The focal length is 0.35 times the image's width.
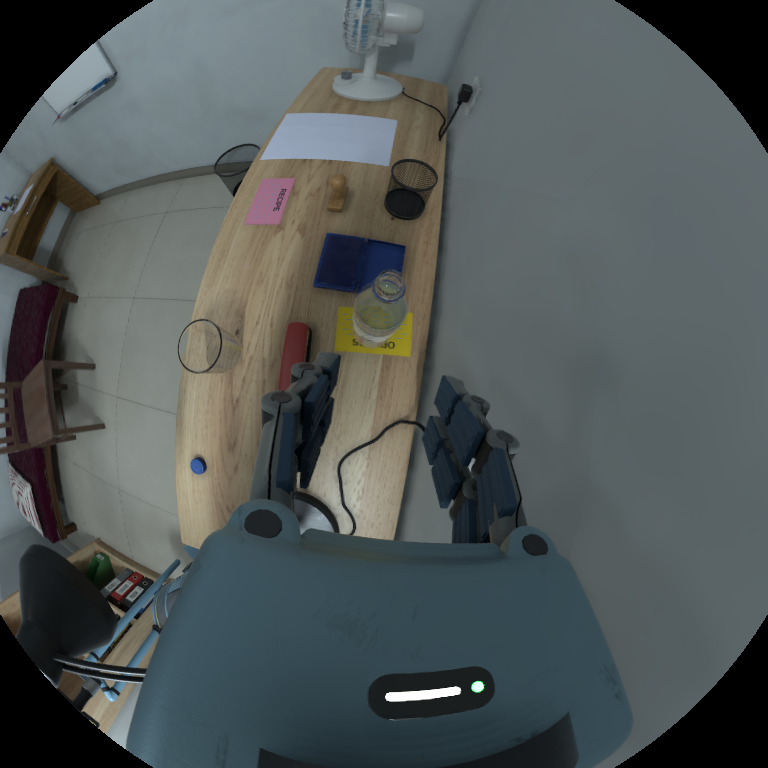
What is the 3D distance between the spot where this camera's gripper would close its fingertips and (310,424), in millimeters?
55

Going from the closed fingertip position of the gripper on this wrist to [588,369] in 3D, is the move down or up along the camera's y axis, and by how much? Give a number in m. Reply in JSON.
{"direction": "up", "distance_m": 0.026}

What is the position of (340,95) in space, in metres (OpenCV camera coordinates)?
(-0.123, -0.814, 0.439)

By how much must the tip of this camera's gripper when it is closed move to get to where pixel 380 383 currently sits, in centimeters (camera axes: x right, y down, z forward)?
(-0.6, -1.8, 29.8)

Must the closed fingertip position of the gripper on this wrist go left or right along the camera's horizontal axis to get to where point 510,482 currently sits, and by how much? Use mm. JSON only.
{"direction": "right", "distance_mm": 39}

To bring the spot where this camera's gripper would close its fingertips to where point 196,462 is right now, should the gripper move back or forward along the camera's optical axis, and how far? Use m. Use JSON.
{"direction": "forward", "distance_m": 0.241}

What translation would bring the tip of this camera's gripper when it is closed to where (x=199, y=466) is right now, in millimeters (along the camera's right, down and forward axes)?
(-331, 130, 241)

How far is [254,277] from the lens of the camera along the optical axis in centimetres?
41.9

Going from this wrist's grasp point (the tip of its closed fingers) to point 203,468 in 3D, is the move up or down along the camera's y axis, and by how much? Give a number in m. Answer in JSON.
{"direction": "down", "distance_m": 0.134}

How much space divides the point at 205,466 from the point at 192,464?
26 millimetres

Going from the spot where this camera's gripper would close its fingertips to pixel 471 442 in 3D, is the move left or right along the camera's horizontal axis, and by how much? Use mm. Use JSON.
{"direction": "right", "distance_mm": 36}

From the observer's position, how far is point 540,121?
0.144 metres

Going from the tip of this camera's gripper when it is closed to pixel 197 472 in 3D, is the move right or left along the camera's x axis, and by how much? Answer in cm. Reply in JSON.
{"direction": "left", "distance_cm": 33.7}

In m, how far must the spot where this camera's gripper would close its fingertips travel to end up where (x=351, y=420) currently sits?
0.299

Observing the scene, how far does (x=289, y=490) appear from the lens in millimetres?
61

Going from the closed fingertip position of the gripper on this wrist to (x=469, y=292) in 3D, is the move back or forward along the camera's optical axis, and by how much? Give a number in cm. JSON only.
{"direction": "forward", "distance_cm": 17.8}

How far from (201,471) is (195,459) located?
2.4 centimetres

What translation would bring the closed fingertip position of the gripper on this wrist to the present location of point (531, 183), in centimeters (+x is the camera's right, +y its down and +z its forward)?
(14.1, -20.9, 3.3)

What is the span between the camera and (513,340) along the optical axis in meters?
0.214

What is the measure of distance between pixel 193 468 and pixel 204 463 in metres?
0.025
